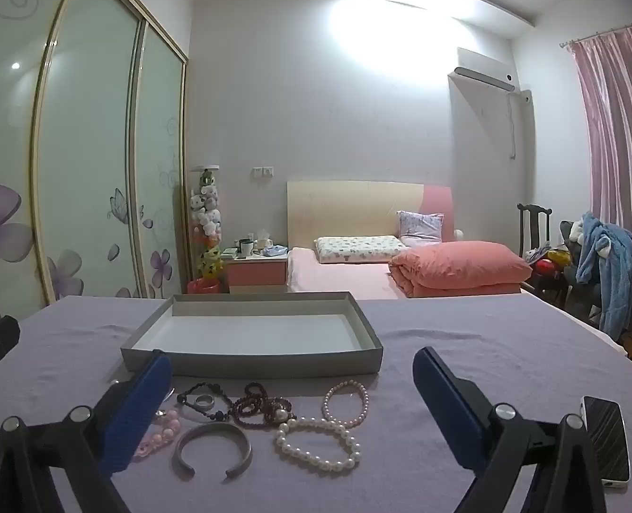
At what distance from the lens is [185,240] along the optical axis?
227.6cm

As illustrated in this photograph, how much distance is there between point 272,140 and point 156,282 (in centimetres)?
143.9

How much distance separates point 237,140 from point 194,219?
0.753 meters

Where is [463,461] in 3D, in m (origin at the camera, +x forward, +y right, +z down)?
(0.061, 0.045, 0.059)

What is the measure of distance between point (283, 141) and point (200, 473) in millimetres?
2392

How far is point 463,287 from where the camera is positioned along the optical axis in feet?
4.105

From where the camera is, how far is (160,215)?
1.821 m

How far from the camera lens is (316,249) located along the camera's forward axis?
2.205 metres

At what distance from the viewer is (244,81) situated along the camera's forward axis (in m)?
2.128

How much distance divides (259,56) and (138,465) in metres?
2.754

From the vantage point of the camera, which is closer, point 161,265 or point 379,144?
point 161,265

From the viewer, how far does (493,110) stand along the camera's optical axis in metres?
2.328

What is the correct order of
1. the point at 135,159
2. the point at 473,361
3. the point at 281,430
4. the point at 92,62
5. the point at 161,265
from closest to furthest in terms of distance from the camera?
the point at 281,430, the point at 473,361, the point at 92,62, the point at 135,159, the point at 161,265

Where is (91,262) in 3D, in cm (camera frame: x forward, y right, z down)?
(107.1, -104.9, 1.5)

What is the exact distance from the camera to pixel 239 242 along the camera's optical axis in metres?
2.257

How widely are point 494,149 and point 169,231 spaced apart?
308.8 cm

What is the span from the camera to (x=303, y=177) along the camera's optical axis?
2.346 metres

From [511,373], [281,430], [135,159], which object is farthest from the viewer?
[135,159]

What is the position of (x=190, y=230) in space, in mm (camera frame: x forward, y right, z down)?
(2257, -1036, -230)

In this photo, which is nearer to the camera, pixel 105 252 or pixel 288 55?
pixel 105 252

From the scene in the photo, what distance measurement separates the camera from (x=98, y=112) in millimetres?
1007

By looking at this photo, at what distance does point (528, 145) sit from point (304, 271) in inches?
111.42
